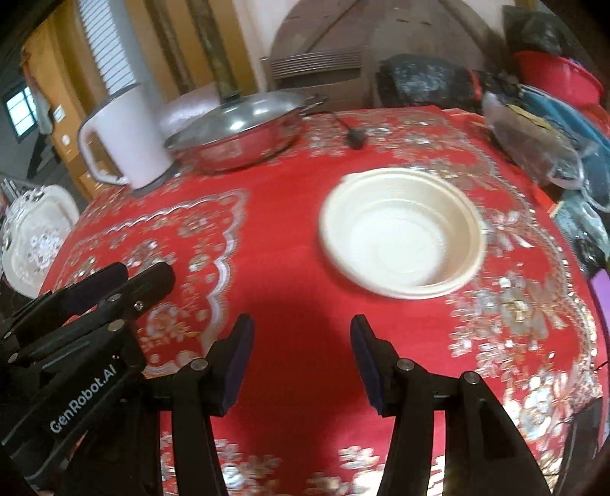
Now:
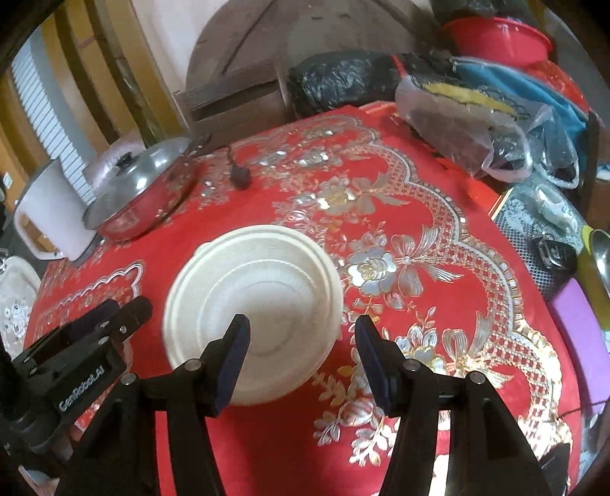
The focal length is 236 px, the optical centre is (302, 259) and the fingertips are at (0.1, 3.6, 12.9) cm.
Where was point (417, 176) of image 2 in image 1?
[498, 173]
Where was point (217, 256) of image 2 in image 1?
[367, 185]
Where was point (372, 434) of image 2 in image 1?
[492, 347]
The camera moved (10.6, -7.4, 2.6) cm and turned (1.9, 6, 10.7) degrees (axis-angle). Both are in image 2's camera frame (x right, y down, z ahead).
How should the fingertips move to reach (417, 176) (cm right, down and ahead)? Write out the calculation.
In image 1: (498, 173)
Lens distortion: too large to triangulate
Depth by eye ≈ 26.9 cm
Right of the camera ≈ 15.0 cm
Down from the camera ≈ -10.8 cm
From the fingertips = (right, down, depth) - fingertips = (15.0, -10.8, 26.9) - (0.1, 3.6, 12.9) = (14.9, -14.4, 14.0) cm
Between the fingers? no
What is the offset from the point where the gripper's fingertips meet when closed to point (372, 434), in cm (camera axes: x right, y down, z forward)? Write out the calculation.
In image 1: (492, 347)
Lens distortion: too large to triangulate
Depth by eye ≈ 12.8 cm
Right of the camera ≈ 5.0 cm
Down from the camera ≈ 12.4 cm
From the fingertips = (right, down, depth) - fingertips = (5.0, 12.4, 12.8) - (0.1, 3.6, 12.9) = (4.9, 8.8, -0.1) cm
Between the fingers? no
